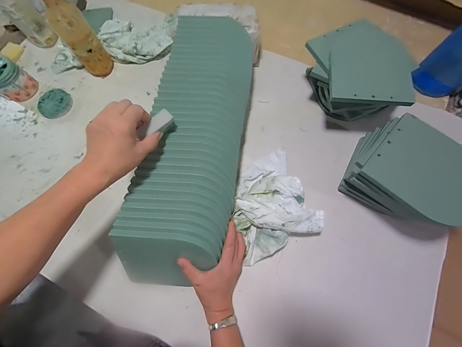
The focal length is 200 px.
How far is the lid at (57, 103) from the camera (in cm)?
54.5
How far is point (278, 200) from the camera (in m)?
0.395
